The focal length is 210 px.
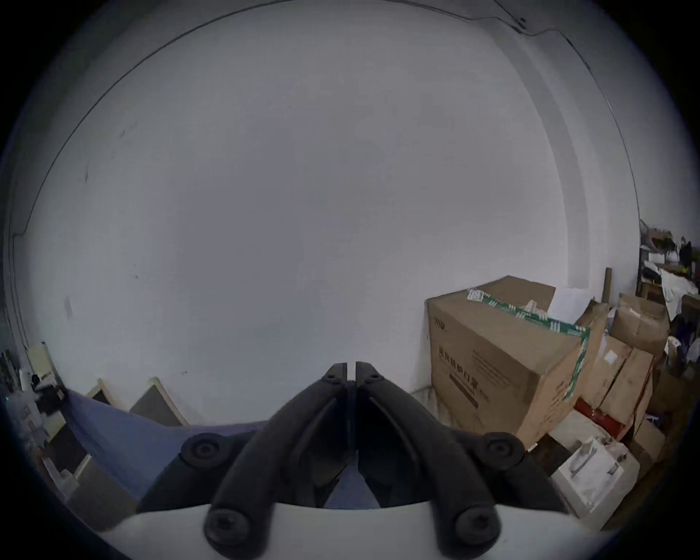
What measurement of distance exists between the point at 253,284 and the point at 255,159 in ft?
1.621

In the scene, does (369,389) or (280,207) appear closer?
(369,389)

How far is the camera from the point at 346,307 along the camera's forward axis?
834 mm

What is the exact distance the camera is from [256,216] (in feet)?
2.340

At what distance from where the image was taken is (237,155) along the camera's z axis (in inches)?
25.42

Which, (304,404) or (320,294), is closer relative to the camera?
(304,404)

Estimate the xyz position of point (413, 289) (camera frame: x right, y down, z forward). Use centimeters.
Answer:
(27.4, 3.8, 85.8)

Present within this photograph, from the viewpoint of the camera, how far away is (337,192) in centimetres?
73.4

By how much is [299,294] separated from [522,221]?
1.179m

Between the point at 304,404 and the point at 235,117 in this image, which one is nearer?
the point at 304,404

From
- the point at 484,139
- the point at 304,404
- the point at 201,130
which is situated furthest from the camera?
the point at 484,139

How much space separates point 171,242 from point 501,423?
1400 millimetres

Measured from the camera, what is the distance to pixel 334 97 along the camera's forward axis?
0.636 meters

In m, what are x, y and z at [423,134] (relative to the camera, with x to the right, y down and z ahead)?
(0.316, -0.622, 0.708)

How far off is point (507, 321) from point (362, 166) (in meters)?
0.762

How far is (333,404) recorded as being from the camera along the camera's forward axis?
0.245ft

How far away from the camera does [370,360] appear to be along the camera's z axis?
0.896 m

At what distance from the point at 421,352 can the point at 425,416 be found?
0.973 meters

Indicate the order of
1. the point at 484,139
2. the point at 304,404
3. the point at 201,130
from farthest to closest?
1. the point at 484,139
2. the point at 201,130
3. the point at 304,404

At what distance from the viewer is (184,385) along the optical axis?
78.8cm

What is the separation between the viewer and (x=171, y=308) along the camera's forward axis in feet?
2.370

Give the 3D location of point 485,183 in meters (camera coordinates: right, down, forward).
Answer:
(0.638, -0.455, 0.775)

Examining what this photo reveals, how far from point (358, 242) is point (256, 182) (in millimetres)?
462
